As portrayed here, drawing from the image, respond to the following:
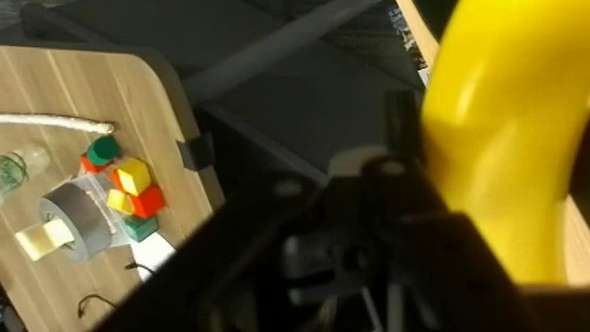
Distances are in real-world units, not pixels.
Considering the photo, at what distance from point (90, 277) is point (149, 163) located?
0.544 meters

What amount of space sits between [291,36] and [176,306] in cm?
111.3

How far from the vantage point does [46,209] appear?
117.2 cm

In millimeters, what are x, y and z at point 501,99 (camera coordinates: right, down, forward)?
(43, -14, 134)

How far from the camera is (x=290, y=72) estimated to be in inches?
59.23

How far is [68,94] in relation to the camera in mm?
1095

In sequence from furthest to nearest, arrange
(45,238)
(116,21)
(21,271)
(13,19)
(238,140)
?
(13,19) → (21,271) → (116,21) → (238,140) → (45,238)

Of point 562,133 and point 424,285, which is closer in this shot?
point 424,285

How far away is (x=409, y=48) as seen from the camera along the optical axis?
4.882ft

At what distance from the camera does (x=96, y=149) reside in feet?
3.496

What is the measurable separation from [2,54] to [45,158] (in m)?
0.207

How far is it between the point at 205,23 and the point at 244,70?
0.622 meters

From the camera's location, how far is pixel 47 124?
1.198 metres

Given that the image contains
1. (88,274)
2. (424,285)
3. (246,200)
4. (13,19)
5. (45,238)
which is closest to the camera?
(424,285)

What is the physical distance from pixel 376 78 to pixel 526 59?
1431mm

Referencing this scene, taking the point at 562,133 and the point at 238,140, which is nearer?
the point at 562,133

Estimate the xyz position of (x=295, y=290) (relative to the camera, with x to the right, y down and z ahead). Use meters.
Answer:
(0.000, 0.022, 0.119)

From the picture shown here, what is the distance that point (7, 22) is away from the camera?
2.871 m

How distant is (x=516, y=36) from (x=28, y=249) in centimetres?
117.9

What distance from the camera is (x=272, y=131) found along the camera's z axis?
1.325m

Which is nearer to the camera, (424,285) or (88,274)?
(424,285)

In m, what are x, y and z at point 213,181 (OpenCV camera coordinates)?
(-0.115, 0.021, 0.993)

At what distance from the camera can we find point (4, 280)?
1.985m
